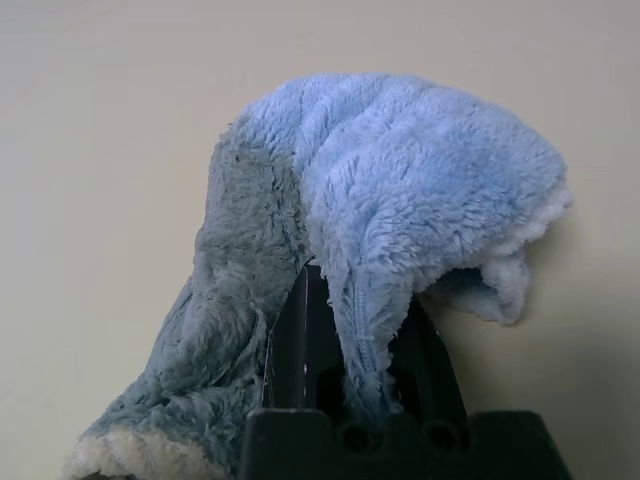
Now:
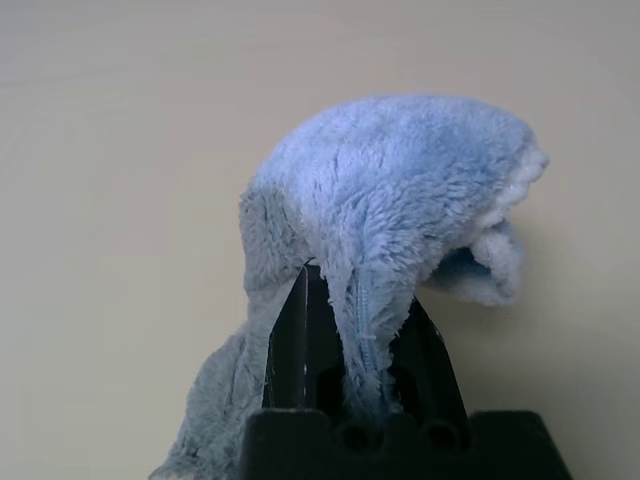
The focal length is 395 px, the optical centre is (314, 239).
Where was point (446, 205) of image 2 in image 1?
moved
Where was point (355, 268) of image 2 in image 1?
moved
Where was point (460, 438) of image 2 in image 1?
on the gripper
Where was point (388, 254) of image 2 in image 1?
moved
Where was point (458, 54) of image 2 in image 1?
out of view
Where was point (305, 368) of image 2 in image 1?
on the gripper
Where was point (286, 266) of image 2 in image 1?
moved
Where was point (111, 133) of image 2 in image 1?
out of view
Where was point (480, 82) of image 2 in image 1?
out of view
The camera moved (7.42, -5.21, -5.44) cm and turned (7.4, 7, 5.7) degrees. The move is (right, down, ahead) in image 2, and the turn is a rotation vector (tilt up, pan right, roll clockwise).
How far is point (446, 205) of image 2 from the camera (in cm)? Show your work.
Match in image 1: it moved, so can't triangulate
Estimated depth ~ 9.5 cm
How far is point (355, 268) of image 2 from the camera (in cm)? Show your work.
Match in image 1: it moved, so can't triangulate
Estimated depth ~ 8.9 cm
